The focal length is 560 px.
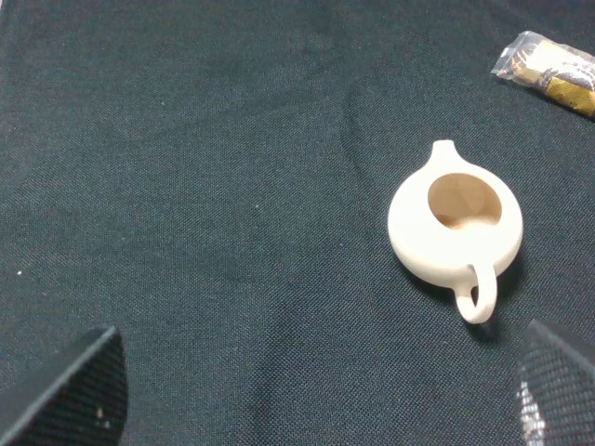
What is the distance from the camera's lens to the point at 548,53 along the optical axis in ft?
1.541

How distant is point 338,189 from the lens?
1.389ft

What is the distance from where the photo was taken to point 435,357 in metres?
0.357

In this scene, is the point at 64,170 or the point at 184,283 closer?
the point at 184,283

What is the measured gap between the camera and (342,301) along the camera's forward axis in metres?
0.374

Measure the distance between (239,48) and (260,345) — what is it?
0.903 ft

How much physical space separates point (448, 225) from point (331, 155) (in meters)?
0.105

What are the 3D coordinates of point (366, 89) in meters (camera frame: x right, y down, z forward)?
(0.055, -0.117, 0.481)

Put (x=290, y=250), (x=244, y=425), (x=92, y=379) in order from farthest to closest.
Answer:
(x=290, y=250) > (x=244, y=425) > (x=92, y=379)

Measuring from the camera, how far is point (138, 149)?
43.6 centimetres

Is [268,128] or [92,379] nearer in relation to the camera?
[92,379]

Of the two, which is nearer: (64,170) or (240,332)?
(240,332)

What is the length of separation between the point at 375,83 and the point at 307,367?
10.13 inches

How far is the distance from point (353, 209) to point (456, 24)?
0.775ft

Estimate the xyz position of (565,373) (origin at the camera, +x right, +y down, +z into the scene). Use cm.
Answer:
(4.4, 2.4, 9.5)

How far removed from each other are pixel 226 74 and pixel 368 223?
0.186 meters

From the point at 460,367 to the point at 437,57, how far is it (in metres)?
0.284

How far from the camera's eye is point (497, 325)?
37.0 cm

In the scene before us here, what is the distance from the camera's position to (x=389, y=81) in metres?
0.487

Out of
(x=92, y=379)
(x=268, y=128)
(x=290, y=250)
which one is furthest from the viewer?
(x=268, y=128)

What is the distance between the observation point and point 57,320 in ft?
1.180

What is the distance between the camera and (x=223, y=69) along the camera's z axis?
48.6 cm

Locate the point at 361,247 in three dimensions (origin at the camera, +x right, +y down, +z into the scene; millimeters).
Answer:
(41, 15, 397)
